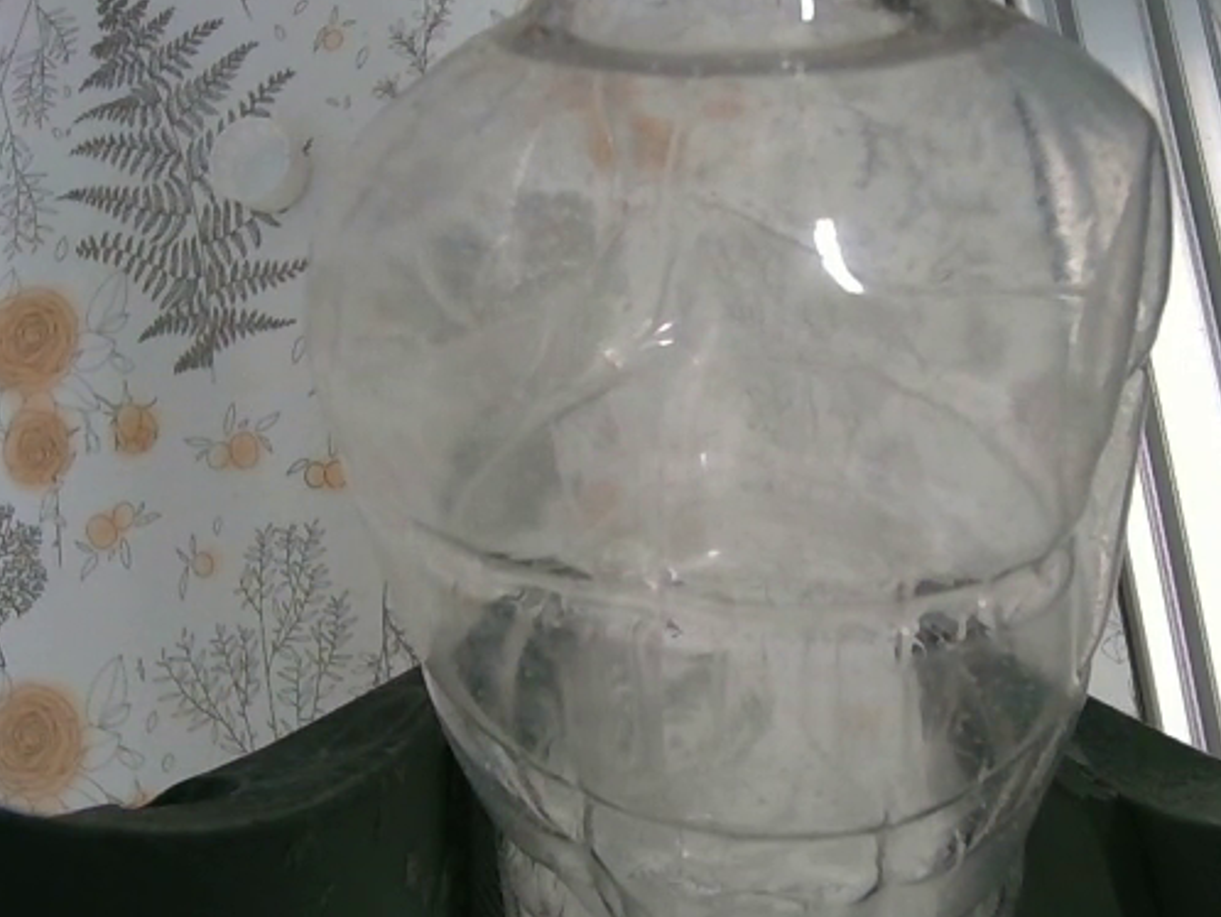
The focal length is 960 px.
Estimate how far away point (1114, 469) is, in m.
0.32
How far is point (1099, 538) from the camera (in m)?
0.31
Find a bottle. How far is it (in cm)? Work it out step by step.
Position in the image: (633, 221)
Edges: (356, 490), (1126, 490)
Size in pixels = 1126 - 356 = 770 px
Real size ≈ 26.2 cm
Distance = focal length · real size / size in pixels = 960 · 26.2 / 770 = 32.7 cm
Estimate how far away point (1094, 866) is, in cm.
6.9
